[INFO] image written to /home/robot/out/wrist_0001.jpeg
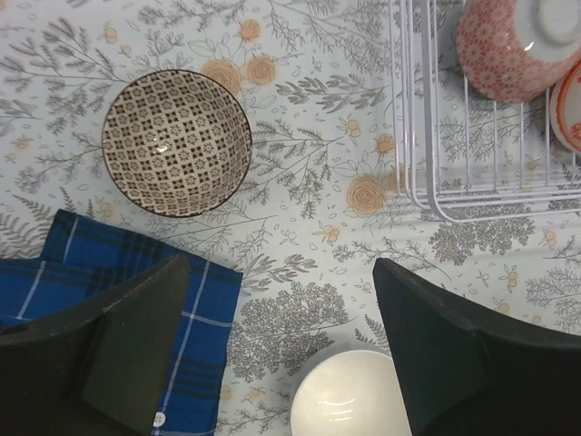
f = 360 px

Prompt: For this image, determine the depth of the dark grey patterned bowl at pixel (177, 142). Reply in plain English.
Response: Roughly 0.330 meters.

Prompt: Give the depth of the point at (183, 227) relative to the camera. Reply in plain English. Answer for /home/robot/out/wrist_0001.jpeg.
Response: Close to 0.345 meters.

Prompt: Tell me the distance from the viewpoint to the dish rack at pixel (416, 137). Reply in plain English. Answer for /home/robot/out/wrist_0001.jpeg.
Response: Looks like 0.363 meters.

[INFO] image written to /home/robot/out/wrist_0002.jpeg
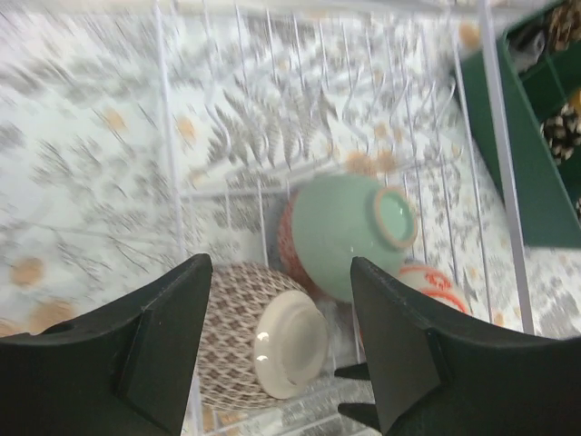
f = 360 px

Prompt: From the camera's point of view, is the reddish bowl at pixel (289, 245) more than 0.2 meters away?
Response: Yep.

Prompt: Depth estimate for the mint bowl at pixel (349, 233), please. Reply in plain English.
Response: I'd estimate 0.277 meters.

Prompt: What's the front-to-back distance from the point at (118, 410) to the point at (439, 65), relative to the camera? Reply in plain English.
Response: By about 0.401 meters.

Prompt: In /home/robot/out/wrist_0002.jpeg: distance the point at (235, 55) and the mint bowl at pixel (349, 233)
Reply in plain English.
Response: About 0.206 meters apart.

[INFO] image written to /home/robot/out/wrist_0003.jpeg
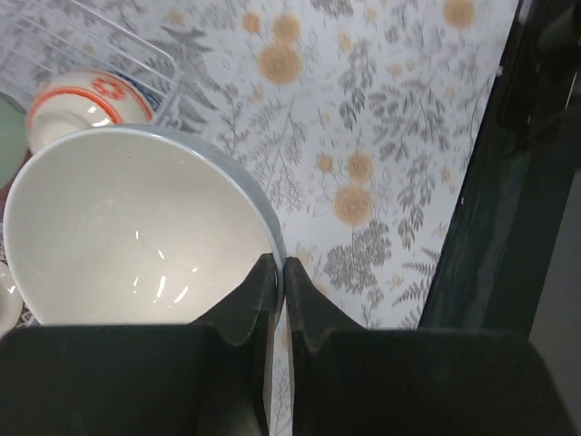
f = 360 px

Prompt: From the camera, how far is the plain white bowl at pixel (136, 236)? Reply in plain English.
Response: I'd estimate 0.188 meters.

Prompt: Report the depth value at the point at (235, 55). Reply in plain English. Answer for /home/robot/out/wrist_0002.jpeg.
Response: Roughly 0.344 meters.

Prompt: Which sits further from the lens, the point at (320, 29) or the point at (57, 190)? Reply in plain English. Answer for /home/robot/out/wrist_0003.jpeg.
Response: Probably the point at (320, 29).

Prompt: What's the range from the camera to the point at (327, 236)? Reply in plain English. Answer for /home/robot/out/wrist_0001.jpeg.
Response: Close to 0.360 meters.

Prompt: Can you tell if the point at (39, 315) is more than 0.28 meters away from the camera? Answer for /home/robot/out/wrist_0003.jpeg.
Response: Nope.

